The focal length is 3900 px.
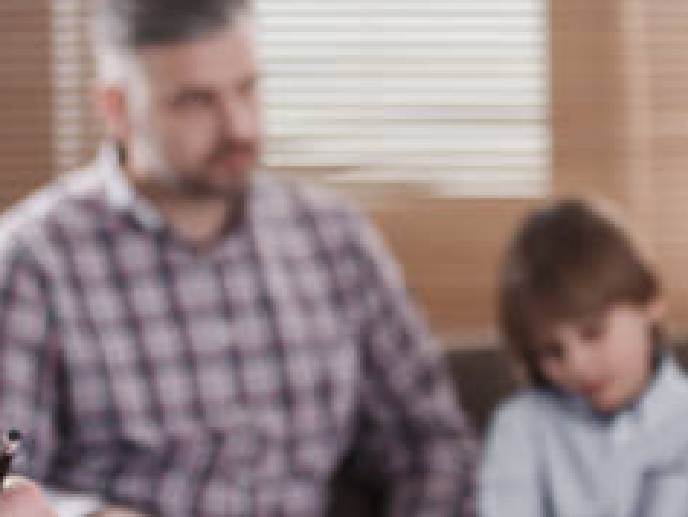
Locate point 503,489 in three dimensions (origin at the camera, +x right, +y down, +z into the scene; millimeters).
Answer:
(204, 295, 4988)

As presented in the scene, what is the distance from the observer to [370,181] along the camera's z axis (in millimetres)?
6233

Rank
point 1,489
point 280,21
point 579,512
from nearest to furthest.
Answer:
point 1,489 → point 579,512 → point 280,21

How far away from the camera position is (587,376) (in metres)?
4.90

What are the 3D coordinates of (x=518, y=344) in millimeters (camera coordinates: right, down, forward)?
(225, 110, 5037)

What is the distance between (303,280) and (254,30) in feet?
1.24

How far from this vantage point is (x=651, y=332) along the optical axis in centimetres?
506

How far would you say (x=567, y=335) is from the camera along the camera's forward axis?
4.87 m

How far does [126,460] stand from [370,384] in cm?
48

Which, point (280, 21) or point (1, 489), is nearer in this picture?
point (1, 489)

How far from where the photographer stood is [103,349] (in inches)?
203

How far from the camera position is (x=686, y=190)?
627 centimetres

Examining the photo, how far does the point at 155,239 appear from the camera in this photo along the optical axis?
17.3 feet

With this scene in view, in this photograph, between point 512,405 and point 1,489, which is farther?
point 512,405

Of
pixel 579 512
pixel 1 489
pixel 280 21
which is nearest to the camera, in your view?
pixel 1 489

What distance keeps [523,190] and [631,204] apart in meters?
0.17

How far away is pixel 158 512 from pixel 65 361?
0.25 m

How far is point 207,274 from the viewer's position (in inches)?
209

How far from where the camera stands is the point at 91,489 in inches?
202

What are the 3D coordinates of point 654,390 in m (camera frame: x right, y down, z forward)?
(0.40, 0.17, 4.98)

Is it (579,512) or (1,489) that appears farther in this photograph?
(579,512)

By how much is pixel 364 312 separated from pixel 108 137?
0.47 meters

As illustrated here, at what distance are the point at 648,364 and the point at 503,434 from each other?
208mm
